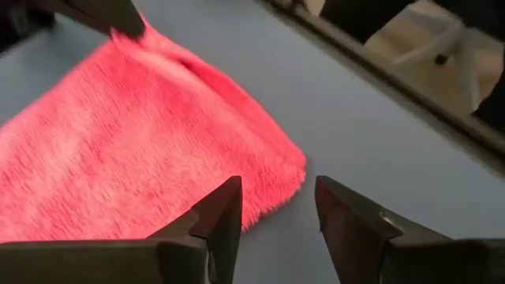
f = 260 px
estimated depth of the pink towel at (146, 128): 167 mm
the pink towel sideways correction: left by 82 mm
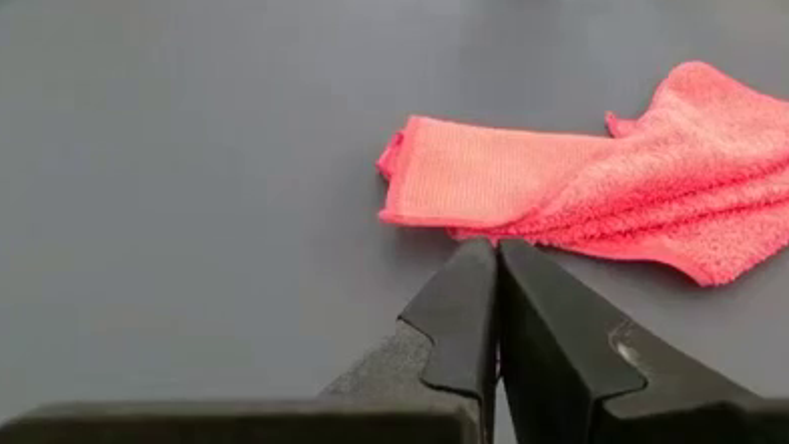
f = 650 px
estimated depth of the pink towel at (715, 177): 316 mm
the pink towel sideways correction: right by 127 mm
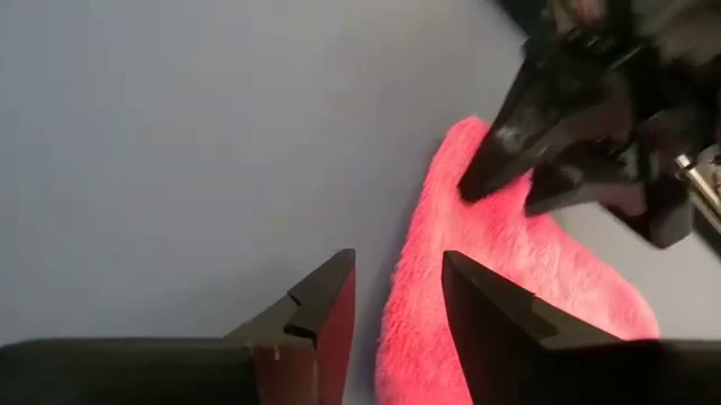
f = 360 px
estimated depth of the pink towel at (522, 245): 206 mm
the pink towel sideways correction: right by 79 mm
